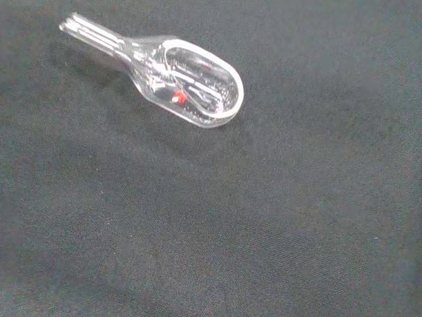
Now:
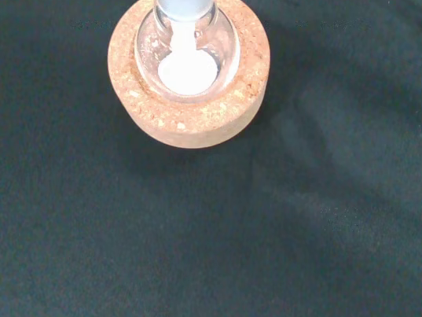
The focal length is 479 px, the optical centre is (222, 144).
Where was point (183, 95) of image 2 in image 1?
out of view
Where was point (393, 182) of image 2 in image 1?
[69, 250]
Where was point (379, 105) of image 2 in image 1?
[55, 167]
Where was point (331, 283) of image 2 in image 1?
out of view
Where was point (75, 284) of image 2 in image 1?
out of view
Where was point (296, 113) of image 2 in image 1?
out of view
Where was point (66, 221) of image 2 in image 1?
out of view
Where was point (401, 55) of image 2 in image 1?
[79, 113]
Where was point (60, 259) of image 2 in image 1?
out of view
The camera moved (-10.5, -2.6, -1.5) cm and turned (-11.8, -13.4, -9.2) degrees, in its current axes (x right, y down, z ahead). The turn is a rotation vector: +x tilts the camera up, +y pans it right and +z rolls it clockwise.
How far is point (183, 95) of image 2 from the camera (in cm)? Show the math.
In image 1: out of view, so can't triangulate
Depth by eye ≈ 22.4 cm
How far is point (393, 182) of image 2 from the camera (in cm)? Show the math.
In image 1: (69, 250)
Lens distortion: small
Corrected for the turn = (69, 250) rotated by (11.8, 13.4, 9.2) degrees = (181, 132)
Shift in x = 181 - 393 = -212 px
Pixels from centre = 181 - 222 = -41 px
Depth = (focal length * move right - pixels from centre * move ahead) / shift = (479 * (-10.5) - (-41) * (-1.5)) / (-212) = (-5029.5 - 61.5) / (-212) = -5091 / (-212) = 24.0 cm
